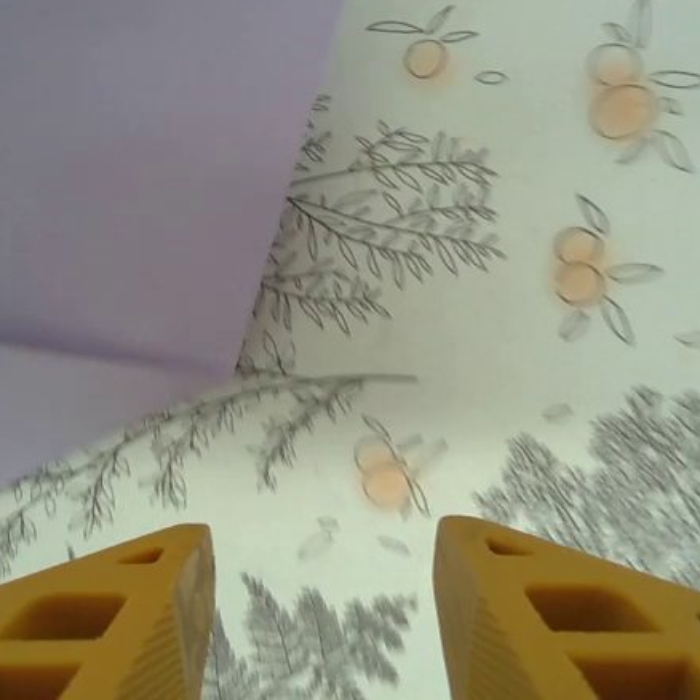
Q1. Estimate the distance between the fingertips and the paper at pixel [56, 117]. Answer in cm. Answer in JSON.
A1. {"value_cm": 10.7}

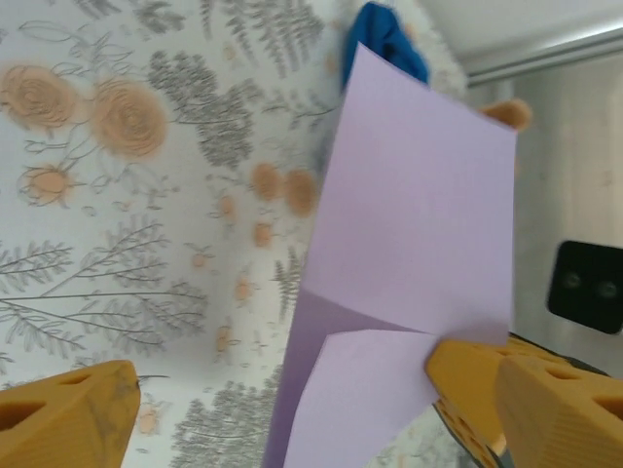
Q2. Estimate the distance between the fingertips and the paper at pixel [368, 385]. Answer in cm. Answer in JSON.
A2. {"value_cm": 6.1}

